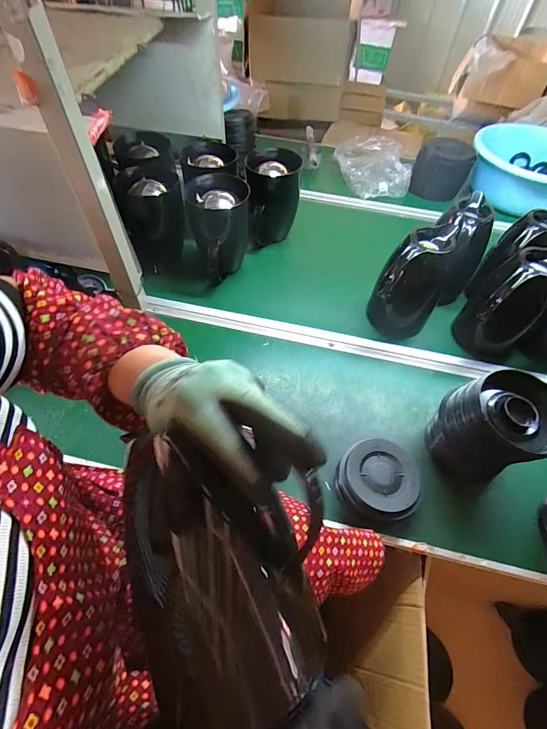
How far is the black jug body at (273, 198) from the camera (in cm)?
84.0
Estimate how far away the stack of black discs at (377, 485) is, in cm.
53.0
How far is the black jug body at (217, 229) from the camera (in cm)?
77.4
